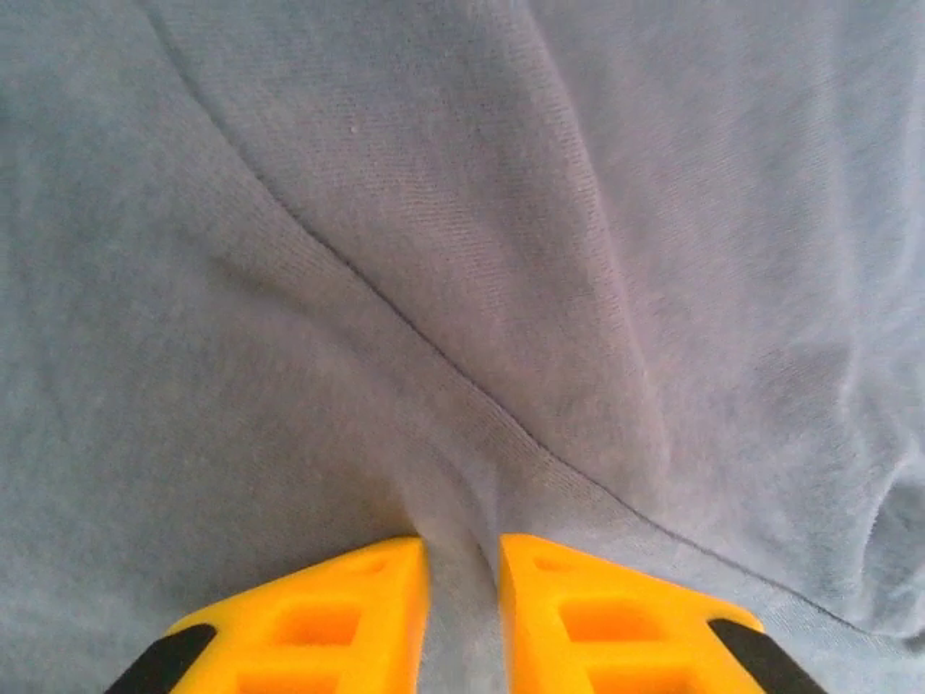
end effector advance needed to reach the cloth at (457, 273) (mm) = 6
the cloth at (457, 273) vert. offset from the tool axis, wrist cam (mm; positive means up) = +48
